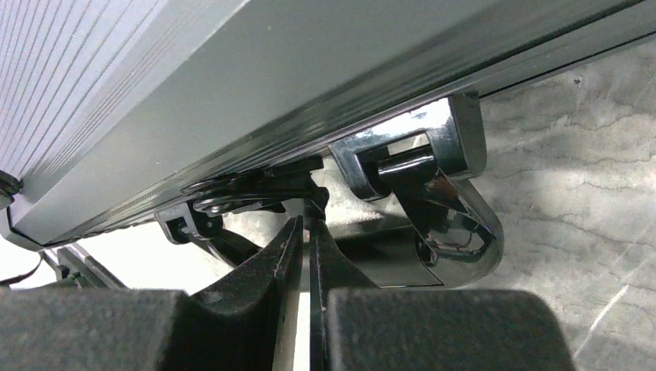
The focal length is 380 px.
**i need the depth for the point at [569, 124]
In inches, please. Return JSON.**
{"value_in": 4.4}

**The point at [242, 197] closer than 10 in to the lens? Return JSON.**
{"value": true}

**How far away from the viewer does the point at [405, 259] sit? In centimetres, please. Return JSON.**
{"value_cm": 13.0}

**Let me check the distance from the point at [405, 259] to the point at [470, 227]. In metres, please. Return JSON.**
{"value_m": 0.030}

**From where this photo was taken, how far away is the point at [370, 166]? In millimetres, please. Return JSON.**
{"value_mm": 100}

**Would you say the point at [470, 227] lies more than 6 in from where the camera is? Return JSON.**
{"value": false}

